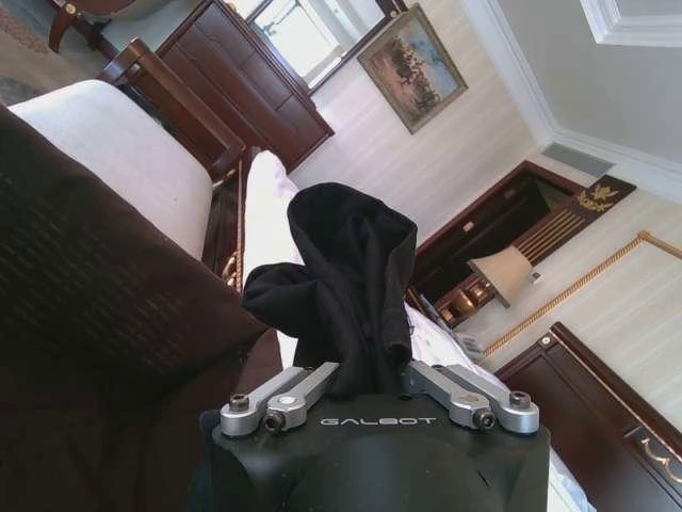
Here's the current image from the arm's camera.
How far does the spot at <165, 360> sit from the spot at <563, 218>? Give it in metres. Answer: 3.3 metres
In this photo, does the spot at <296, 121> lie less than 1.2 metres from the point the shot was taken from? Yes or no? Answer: no
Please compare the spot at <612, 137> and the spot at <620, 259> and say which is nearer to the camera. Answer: the spot at <620, 259>
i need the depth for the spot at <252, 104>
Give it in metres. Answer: 2.8 metres
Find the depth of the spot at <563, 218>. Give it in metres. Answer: 3.2 metres
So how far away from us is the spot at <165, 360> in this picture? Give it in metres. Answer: 0.5 metres
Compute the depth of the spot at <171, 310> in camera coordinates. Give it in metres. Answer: 0.5 metres
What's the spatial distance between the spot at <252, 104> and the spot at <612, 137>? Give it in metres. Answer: 2.7 metres
